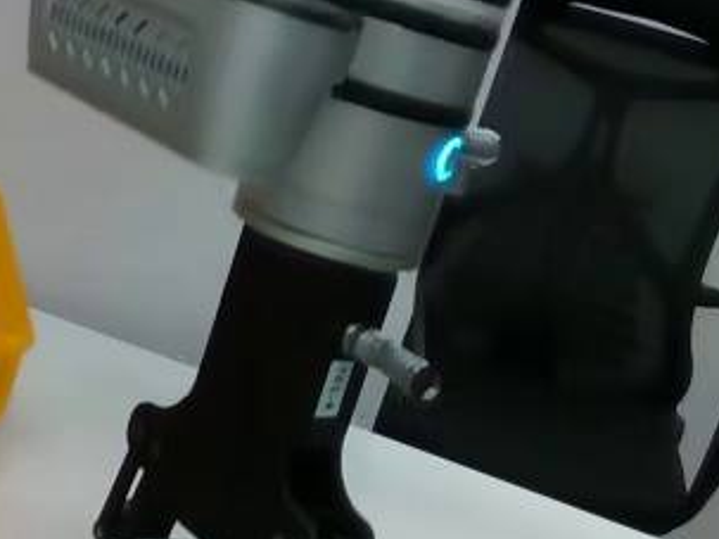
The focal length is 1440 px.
Q1. How far back from the lens is the spot at (487, 302)?
A: 7.6 feet
B: 4.0 feet
A1. A: 7.6 feet

Q2. Work out whether the spot at (3, 497) or the spot at (710, 105) is the more distant one.
A: the spot at (710, 105)
B: the spot at (3, 497)
A2. A: the spot at (710, 105)

Q3. is the spot at (594, 335) further away than 6 feet from cam
A: Yes
B: No
A3. A: Yes

Q4. I need the actual distance from the spot at (487, 302) to the spot at (648, 324), not the on-screen one.
A: 0.8 feet
B: 0.4 feet
A4. A: 0.8 feet

